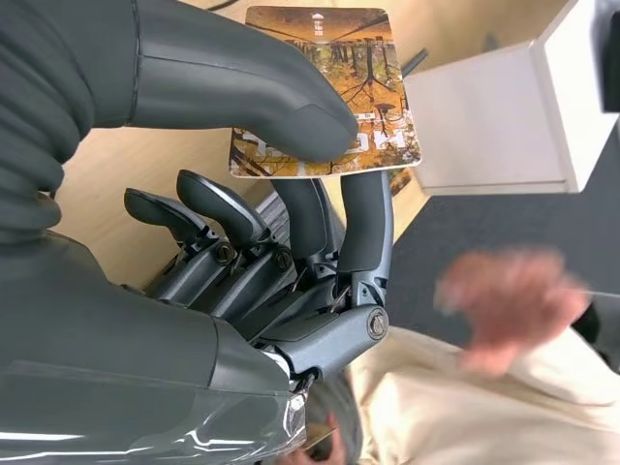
From the lens, pixel 592,149 is about twenty-one inches away.
Measured from the camera, pixel 609,330 is ninety-six inches away.
Weighing pixel 450,141 against pixel 499,96 for camera distance, the nearer is pixel 499,96.
In this image, the depth of pixel 490,77 is roughly twenty inches.
In this image, the depth of pixel 565,119 is roughly nineteen inches.
Measured in 3D, the distance from pixel 565,119 to pixel 450,141 is six inches.
Pixel 410,51 has a depth from the camera of twenty-seven inches.
